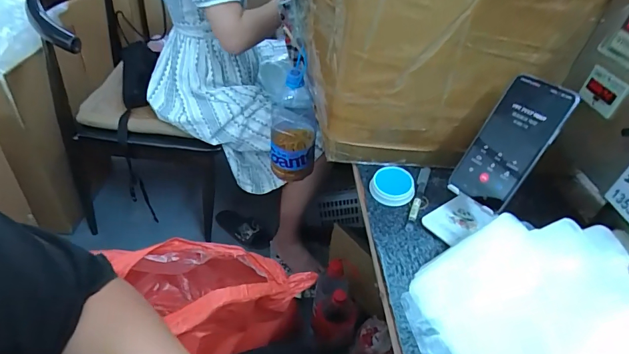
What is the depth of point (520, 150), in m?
0.46
